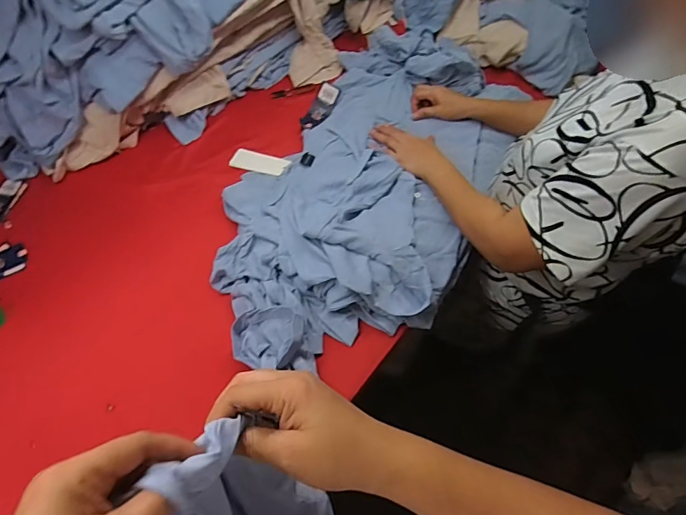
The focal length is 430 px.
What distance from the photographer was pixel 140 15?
2.312ft

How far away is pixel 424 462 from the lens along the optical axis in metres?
0.313

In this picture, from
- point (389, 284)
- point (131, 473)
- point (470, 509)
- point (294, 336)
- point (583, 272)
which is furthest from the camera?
point (389, 284)

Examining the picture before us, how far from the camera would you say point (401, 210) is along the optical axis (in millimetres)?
756

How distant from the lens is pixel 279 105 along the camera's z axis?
0.978 meters

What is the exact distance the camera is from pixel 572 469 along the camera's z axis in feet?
4.301

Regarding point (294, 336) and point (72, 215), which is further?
point (72, 215)

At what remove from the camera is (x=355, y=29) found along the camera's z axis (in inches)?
40.79

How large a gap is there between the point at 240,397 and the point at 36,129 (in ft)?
2.461

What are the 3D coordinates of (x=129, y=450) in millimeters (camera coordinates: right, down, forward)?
(-133, 120, 261)

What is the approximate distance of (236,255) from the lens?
70.3 cm

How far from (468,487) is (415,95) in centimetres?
78.6

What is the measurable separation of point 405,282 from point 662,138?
0.369 meters

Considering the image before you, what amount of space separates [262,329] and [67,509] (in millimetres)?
414

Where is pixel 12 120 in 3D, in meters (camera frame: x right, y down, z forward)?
(-0.595, -0.246, 0.745)

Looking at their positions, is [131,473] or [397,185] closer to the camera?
[131,473]

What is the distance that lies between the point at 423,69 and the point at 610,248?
0.579 meters

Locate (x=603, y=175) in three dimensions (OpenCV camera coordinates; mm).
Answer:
(278, -88, 478)

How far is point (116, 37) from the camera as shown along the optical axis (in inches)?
27.24

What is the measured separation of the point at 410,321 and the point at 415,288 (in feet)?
0.173

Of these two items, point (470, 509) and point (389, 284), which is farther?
point (389, 284)

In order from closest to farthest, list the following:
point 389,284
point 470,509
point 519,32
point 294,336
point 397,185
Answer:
point 470,509 → point 294,336 → point 389,284 → point 397,185 → point 519,32

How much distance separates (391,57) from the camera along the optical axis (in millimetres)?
958
